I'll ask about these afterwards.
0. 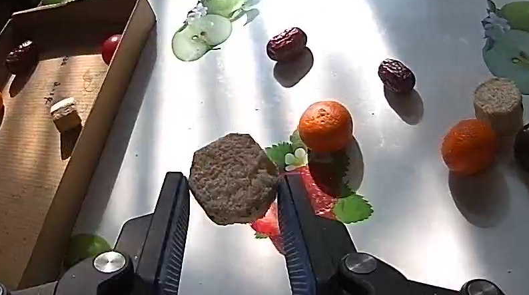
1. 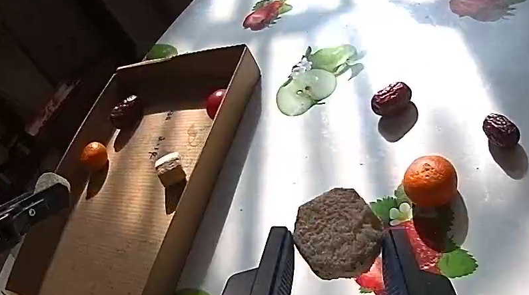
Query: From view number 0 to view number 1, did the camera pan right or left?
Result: Left.
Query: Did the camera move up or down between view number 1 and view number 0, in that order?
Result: Down.
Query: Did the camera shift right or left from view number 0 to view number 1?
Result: Left.
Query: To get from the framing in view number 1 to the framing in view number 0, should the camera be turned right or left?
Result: Right.
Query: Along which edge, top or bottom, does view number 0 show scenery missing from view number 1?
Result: Bottom.
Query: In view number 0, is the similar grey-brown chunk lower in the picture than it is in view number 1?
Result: No.
